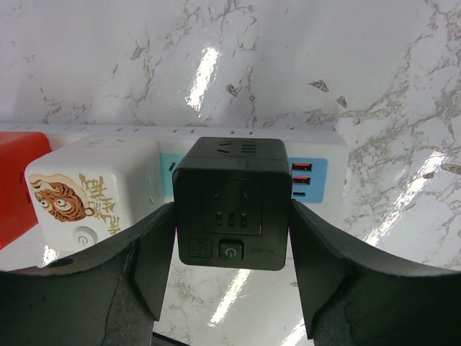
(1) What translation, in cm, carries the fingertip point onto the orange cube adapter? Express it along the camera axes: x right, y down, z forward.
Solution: [-13.5, -3.5, 2.8]
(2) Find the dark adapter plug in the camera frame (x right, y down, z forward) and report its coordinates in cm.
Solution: [-0.1, 0.4, 13.4]
